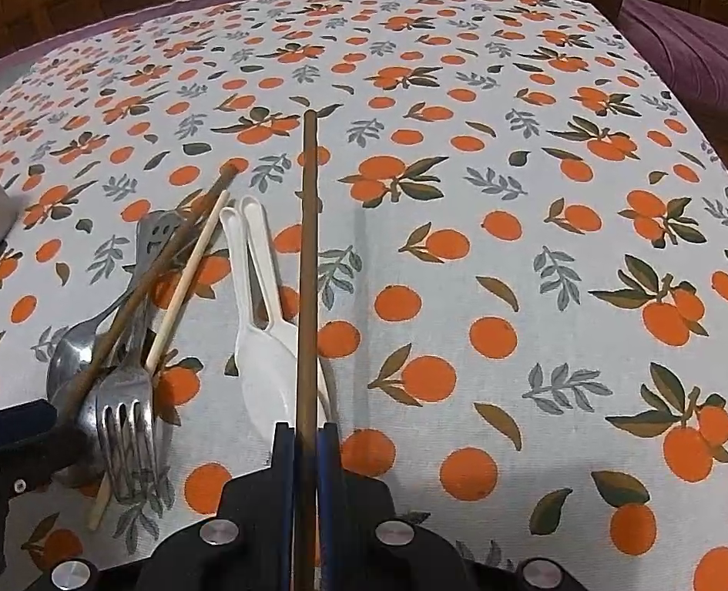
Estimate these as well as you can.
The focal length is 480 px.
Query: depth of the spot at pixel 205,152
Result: 0.307 m
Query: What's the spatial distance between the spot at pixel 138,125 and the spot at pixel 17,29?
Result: 1.506 m
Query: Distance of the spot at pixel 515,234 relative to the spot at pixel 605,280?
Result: 0.052 m
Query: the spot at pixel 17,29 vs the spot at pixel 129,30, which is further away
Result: The spot at pixel 17,29
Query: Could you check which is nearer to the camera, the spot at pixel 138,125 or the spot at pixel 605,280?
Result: The spot at pixel 605,280
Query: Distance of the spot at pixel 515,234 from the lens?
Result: 0.237 m
